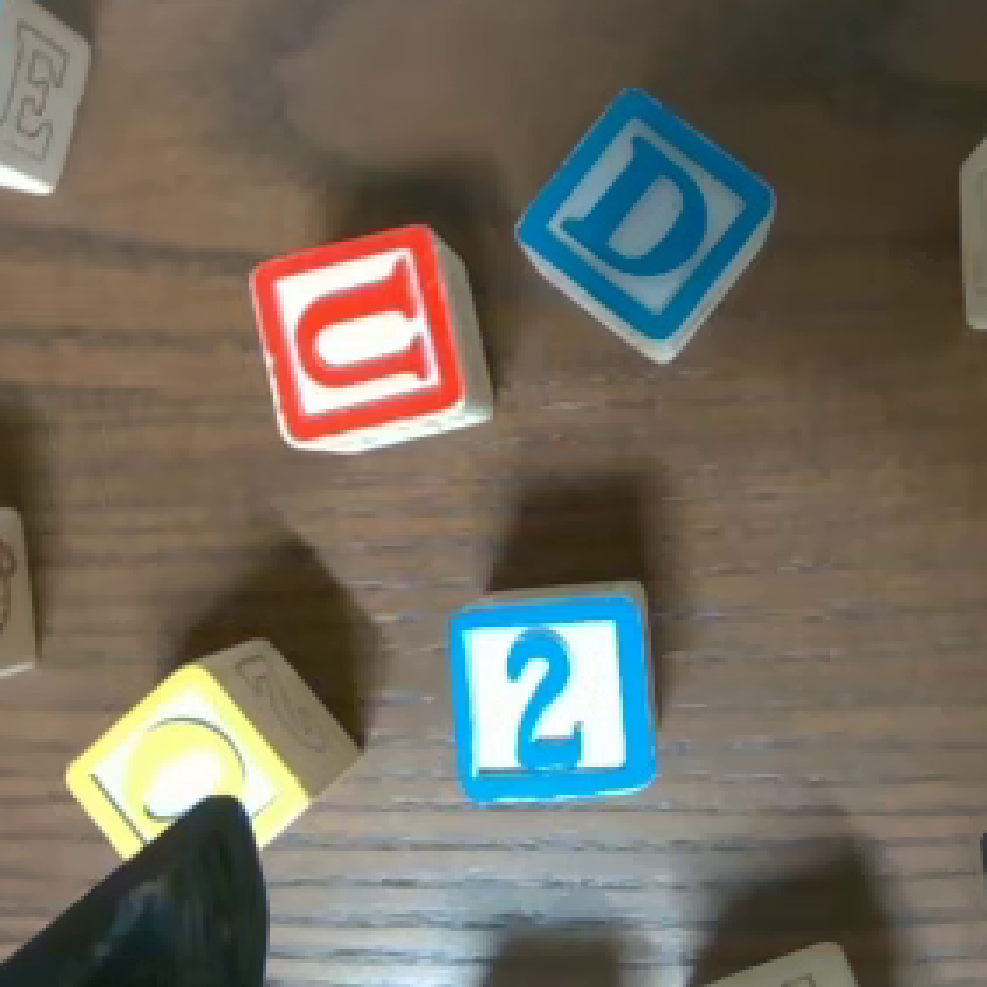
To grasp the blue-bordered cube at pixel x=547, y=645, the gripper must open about 3.0 cm.
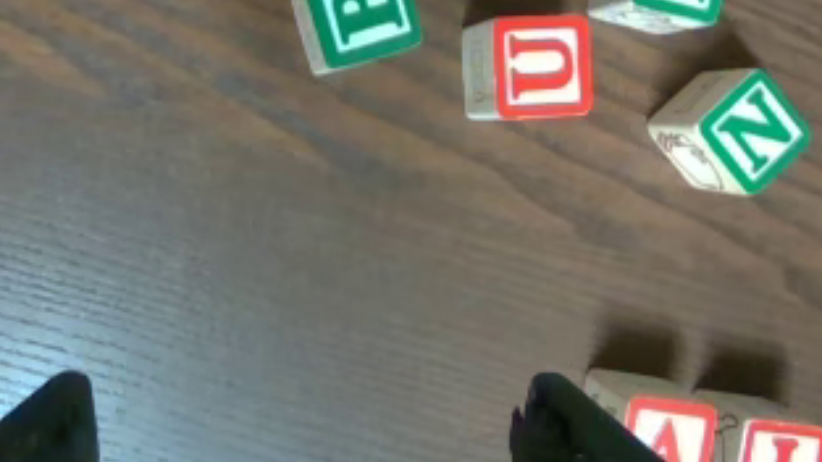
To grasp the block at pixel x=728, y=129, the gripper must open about 3.9 cm.
